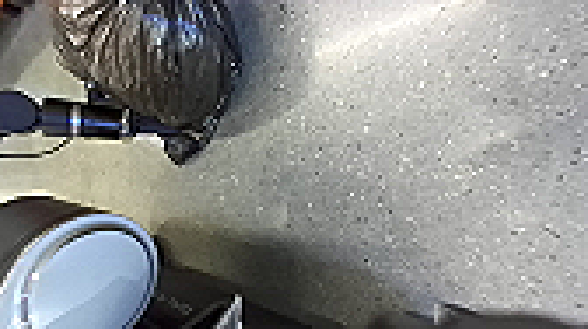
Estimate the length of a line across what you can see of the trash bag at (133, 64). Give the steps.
Real size ≈ 24.4 cm
Opposite edges: (64, 64), (236, 64)
Size in the image = 236 − 64 = 172 px
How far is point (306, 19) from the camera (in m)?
0.43
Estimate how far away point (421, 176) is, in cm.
36.7
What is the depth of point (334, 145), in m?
0.43
